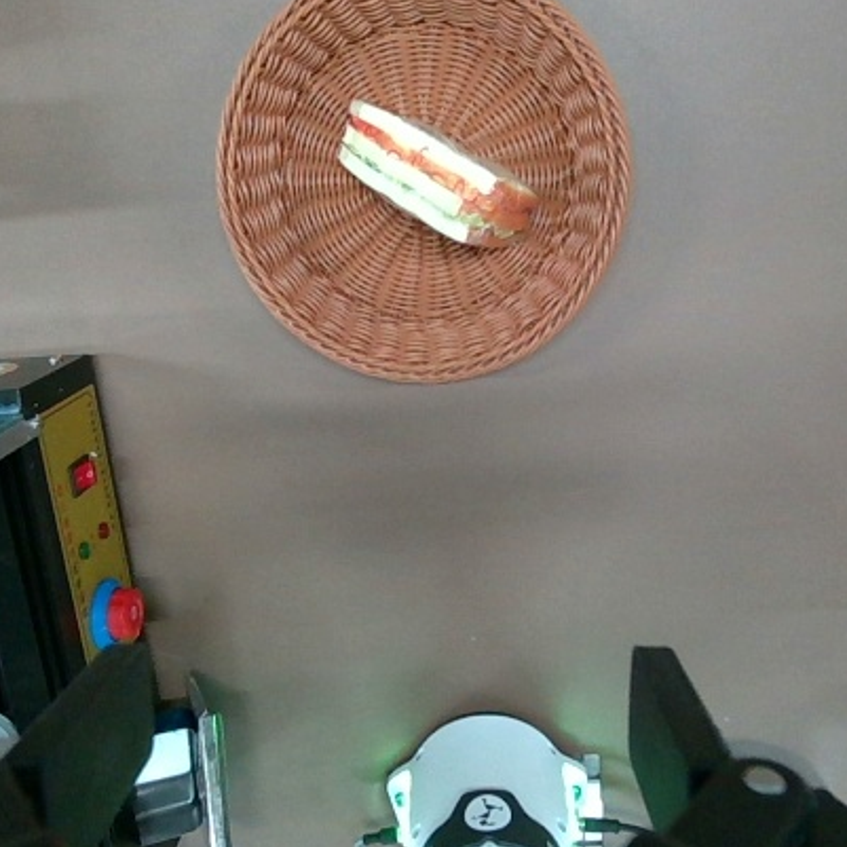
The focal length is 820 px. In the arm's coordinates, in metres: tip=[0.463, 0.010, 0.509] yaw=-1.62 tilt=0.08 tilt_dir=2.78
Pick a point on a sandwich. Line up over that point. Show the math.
Sandwich: pixel (434, 174)
Where the gripper would land: (453, 312)
Error right in the picture ≈ -0.009 m
Error up in the picture ≈ 0.103 m
Picture right, in the arm's axes = (cos(yaw), sin(yaw)) = (cos(-1.62), sin(-1.62)) = (-0.049, -0.999)
Picture up, in the arm's axes = (-sin(yaw), cos(yaw)) = (0.999, -0.049)
Move = error right * picture right + error up * picture up = -0.009 * (-0.049, -0.999) + 0.103 * (0.999, -0.049) = (0.103, 0.004) m
Goal = tip + move = (0.463, 0.010) + (0.103, 0.004) = (0.566, 0.014) m
Distance to move = sqrt(0.103^2 + 0.004^2) = 0.103 m
Lined up before the move (within 0.02 m)? 0.103 >= 0.02, so no
